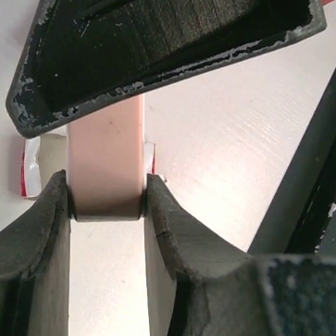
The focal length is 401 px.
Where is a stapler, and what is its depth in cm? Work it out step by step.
Location: (107, 156)
Opposite edges: (67, 159), (143, 157)
Apparent size = sqrt((143 - 67)^2 + (159 - 157)^2) = 76 px
Physical size: about 2.2 cm
Distance = focal length * physical size / apparent size = 401 * 2.2 / 76 = 11.6 cm
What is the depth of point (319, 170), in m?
0.28
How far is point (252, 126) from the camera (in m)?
0.27
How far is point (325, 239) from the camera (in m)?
0.26
